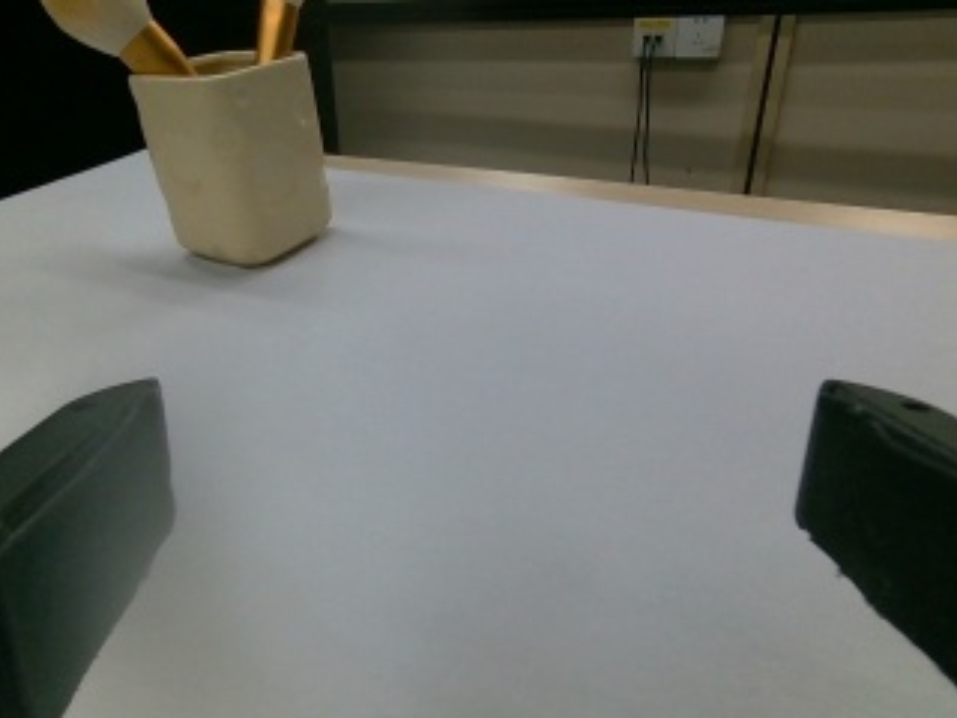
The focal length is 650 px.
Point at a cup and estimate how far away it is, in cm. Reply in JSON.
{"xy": [228, 121], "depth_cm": 33.8}
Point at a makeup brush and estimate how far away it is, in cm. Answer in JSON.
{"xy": [276, 34], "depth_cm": 37.2}
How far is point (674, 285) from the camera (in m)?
0.325
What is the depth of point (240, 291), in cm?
36.4
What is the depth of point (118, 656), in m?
0.175
